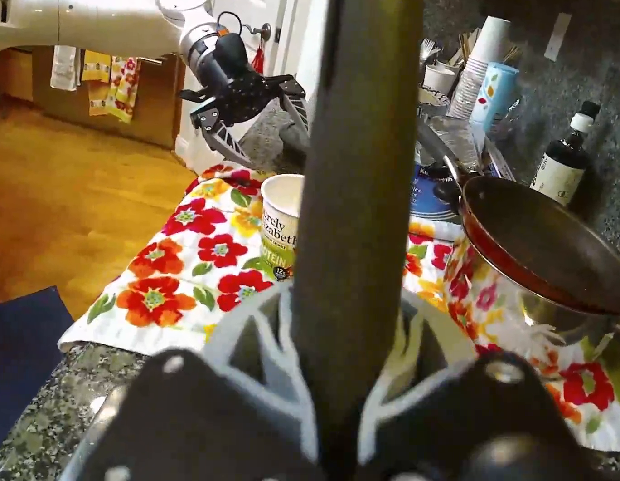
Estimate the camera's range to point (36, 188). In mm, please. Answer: About 1994mm
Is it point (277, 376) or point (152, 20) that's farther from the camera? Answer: Point (152, 20)
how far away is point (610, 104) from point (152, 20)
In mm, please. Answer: About 757mm
